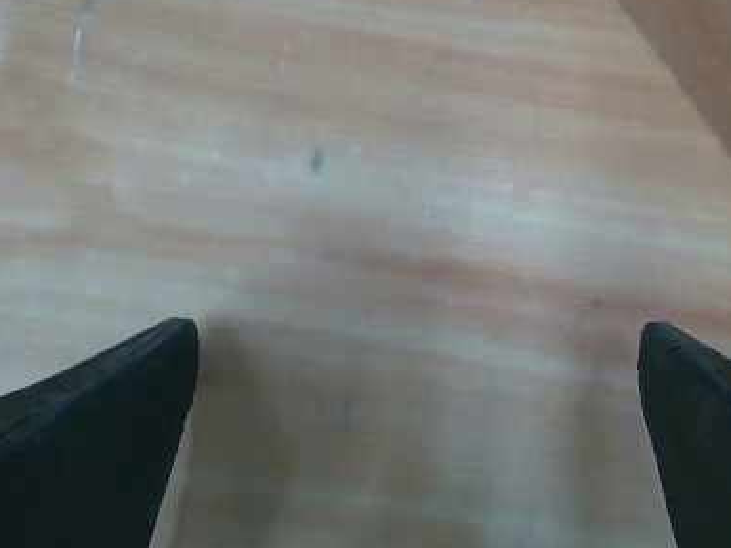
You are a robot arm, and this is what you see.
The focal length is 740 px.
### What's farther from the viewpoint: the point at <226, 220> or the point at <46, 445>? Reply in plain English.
The point at <226, 220> is further away.

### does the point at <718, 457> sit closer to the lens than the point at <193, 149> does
yes

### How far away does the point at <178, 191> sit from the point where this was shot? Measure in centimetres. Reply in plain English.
Roughly 17 centimeters.

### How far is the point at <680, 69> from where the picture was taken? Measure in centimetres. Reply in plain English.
Estimated at 17 centimeters.

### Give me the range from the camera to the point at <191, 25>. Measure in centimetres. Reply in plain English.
About 18 centimeters.

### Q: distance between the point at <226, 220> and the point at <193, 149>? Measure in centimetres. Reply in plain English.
I get 2 centimeters.

